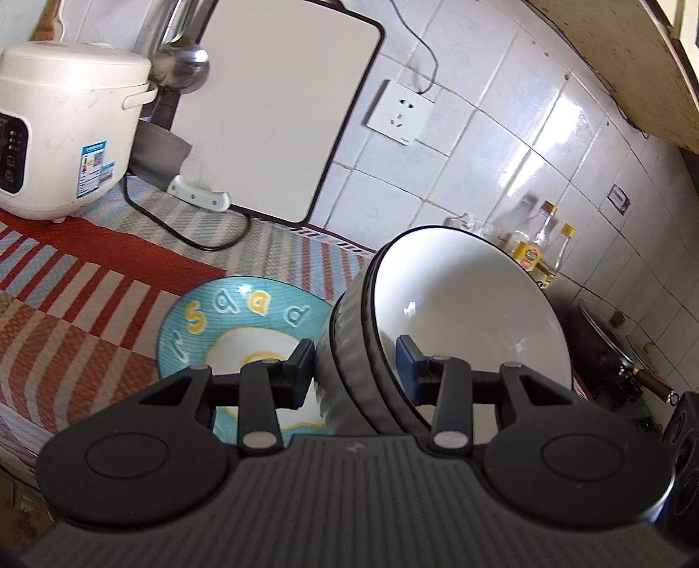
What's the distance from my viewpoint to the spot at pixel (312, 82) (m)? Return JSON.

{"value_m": 0.44}

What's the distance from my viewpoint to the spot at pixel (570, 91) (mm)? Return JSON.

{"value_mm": 489}

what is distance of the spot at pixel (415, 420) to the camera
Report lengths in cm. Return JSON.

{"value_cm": 9}

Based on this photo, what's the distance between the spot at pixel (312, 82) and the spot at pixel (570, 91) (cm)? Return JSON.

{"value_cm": 52}

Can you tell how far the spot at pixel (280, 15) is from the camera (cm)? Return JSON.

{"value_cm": 37}

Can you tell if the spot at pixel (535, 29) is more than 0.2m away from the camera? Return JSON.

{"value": true}

